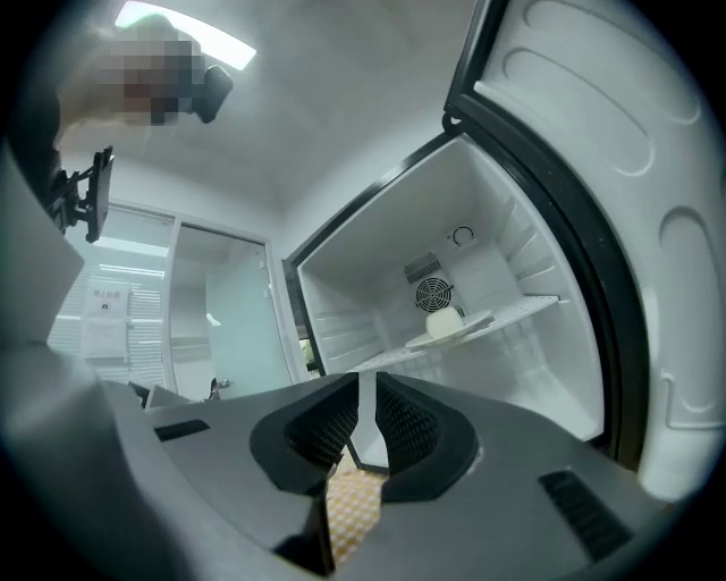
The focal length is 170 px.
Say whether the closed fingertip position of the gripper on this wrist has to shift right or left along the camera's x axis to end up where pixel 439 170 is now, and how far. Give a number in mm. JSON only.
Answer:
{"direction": "right", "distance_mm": 119}

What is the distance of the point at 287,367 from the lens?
4.660 ft

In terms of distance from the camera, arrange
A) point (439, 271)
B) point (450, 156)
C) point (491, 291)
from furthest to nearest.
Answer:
point (439, 271), point (491, 291), point (450, 156)

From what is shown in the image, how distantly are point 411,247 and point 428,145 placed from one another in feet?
0.779

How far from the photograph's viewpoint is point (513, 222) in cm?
17.5

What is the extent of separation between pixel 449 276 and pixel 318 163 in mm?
2162

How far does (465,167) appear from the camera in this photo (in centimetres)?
19.7

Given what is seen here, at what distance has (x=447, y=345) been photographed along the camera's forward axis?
21.7 cm

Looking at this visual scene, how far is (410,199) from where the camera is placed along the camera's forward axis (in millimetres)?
256

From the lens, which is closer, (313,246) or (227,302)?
(313,246)

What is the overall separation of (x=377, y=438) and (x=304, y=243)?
5.709 feet

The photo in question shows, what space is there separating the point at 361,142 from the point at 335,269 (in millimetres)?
1821

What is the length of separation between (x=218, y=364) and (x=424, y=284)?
4.823 feet

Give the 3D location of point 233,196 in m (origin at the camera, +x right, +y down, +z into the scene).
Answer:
(-1.478, -1.071, 1.531)

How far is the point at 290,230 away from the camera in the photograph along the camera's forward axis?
183.6 cm

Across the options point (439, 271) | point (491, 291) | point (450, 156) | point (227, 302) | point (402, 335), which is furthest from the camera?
point (227, 302)

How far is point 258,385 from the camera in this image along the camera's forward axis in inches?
45.60

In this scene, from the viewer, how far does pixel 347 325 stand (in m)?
0.382

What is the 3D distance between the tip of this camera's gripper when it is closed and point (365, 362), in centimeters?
26.2

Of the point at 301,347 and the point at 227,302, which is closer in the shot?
the point at 227,302

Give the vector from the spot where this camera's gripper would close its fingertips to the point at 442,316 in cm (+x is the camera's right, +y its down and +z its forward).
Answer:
(14.1, -1.1, 16.6)

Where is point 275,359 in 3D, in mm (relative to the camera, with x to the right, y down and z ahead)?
(-781, 602, 1367)

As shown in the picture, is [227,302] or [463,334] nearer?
[463,334]

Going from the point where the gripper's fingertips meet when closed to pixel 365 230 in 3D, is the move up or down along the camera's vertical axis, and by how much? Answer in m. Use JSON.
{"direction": "up", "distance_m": 0.163}

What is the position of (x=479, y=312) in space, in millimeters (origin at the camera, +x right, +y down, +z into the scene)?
(246, 46, 323)

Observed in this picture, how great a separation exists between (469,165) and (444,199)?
0.268 feet

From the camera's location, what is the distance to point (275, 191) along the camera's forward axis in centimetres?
207.6
